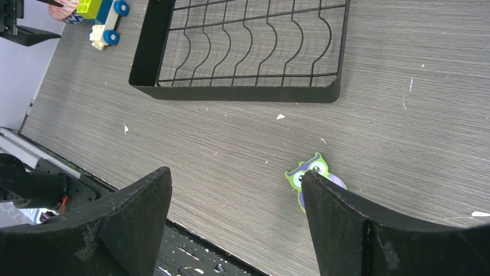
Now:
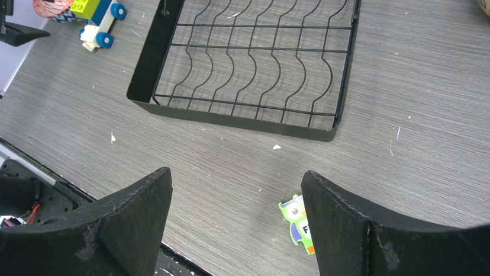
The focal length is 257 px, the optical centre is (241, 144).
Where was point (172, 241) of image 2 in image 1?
[186, 221]
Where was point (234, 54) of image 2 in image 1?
[231, 30]
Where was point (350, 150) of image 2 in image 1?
[358, 109]
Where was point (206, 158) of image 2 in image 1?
[212, 136]
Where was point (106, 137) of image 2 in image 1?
[120, 128]
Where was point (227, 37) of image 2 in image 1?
[222, 14]
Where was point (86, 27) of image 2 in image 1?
[94, 27]
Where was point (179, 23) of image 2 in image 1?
[175, 8]
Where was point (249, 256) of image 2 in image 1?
[260, 229]
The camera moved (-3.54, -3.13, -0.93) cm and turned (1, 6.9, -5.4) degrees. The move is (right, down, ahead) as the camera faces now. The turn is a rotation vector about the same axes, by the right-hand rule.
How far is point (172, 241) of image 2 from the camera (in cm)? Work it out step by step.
In image 1: (186, 221)
Lens distortion: small
With the camera's turn undone = (186, 221) rotated by (-1, -6.9, 5.4) degrees = (145, 222)
Parallax in x = 145 − 172 = -27 px
Pixels from centre = 145 − 241 = -96 px
Depth = (focal length × move right − pixels from centre × move ahead) / parallax = (257 × (-3.54) − (-96) × (-0.93)) / (-27) = (-909.78 − 89.28) / (-27) = -999.06 / (-27) = 37.0 cm
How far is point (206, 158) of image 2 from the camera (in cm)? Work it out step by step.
In image 1: (212, 136)
Lens distortion: small
With the camera's turn undone = (212, 136) rotated by (-1, -6.9, 5.4) degrees = (181, 136)
Parallax in x = 181 − 206 = -25 px
Pixels from centre = 181 − 241 = -60 px
Depth = (focal length × move right − pixels from centre × move ahead) / parallax = (257 × (-3.54) − (-60) × (-0.93)) / (-25) = (-909.78 − 55.8) / (-25) = -965.58 / (-25) = 38.6 cm
